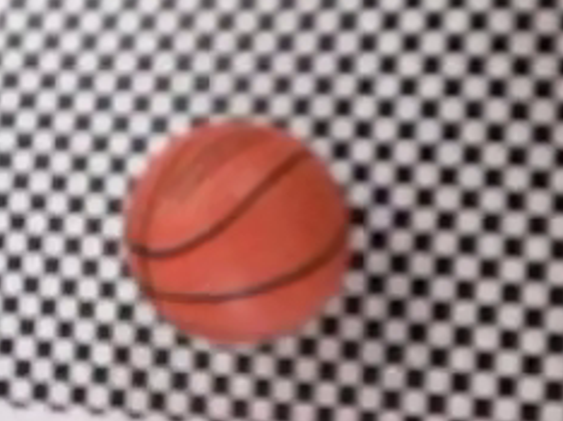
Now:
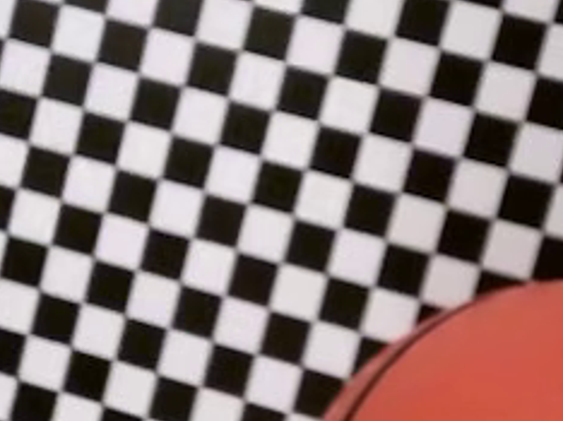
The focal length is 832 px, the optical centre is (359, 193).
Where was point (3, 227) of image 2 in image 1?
[25, 183]
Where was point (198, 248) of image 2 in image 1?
[105, 172]
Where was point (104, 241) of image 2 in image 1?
[67, 178]
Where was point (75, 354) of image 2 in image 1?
[62, 229]
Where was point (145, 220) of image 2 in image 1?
[82, 165]
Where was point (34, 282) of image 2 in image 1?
[41, 203]
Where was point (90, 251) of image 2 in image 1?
[62, 184]
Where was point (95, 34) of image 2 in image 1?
[51, 95]
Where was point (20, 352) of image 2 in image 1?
[39, 234]
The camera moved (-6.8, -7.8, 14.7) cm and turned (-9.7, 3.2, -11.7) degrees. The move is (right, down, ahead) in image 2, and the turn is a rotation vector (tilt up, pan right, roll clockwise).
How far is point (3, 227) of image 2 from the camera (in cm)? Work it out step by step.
Same point in image 1: (25, 183)
Lens distortion: small
Corrected for the turn = (25, 183) rotated by (9.7, -3.2, 11.7) degrees = (-15, -37)
Shift in y = -37 - 227 = -264 px
Pixels from centre = -37 - 193 = -230 px
Depth = (focal length * move down - pixels from centre * move ahead) / shift = (832 * (-7.8) - (-230) * 14.7) / (-264) = (-6489.6 - (-3381)) / (-264) = -3108.6 / (-264) = 11.8 cm
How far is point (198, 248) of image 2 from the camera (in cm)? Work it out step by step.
Same point in image 1: (105, 172)
Lens distortion: small
Corrected for the turn = (105, 172) rotated by (9.7, -3.2, 11.7) degrees = (71, -31)
Shift in y = -31 - 248 = -279 px
Pixels from centre = -31 - 193 = -224 px
Depth = (focal length * move down - pixels from centre * move ahead) / shift = (832 * (-7.8) - (-224) * 14.7) / (-279) = (-6489.6 - (-3292.8)) / (-279) = -3196.8 / (-279) = 11.5 cm
